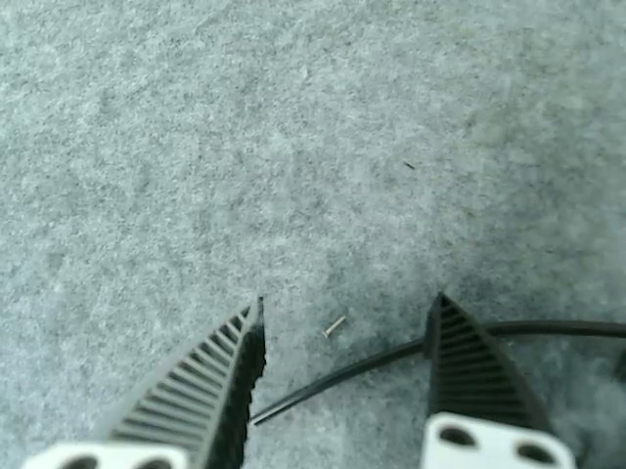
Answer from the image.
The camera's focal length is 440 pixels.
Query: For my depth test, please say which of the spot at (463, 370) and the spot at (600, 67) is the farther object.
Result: the spot at (600, 67)
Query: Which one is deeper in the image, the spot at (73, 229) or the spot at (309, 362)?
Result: the spot at (73, 229)
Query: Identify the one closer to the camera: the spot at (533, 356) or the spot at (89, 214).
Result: the spot at (533, 356)
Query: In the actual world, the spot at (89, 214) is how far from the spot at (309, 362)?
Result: 10.3 centimetres
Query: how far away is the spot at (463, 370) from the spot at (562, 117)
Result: 9.3 centimetres
